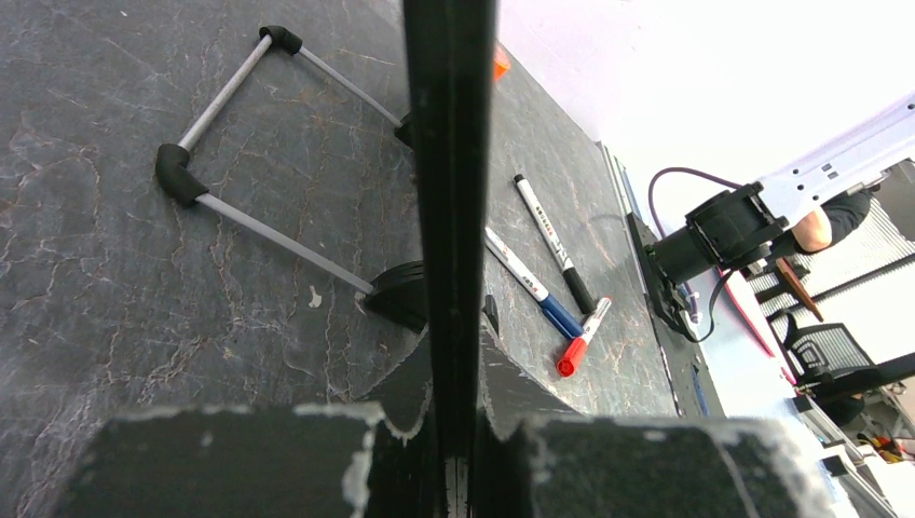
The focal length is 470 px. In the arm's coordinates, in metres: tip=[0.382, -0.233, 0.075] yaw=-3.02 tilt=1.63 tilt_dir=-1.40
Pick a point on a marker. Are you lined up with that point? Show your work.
Marker: pixel (570, 274)
Where the gripper would land, going straight down: (347, 399)
Offset right in the image ≈ 0.182 m
Offset up in the image ≈ 0.178 m
Image right, in the arm's axes = (cos(yaw), sin(yaw)) = (cos(-3.02), sin(-3.02)) = (-0.993, -0.121)
Image up, in the arm's axes = (-sin(yaw), cos(yaw)) = (0.121, -0.993)
Move = offset right · image right + offset up · image up = 0.182 · (-0.993, -0.121) + 0.178 · (0.121, -0.993) = (-0.159, -0.199) m
Goal = tip + move = (0.382, -0.233) + (-0.159, -0.199) = (0.223, -0.432) m
Distance to move = √((-0.159)² + (-0.199)²) = 0.255 m
Lined up (within 0.02 m)? 0.255 ≥ 0.02, so no
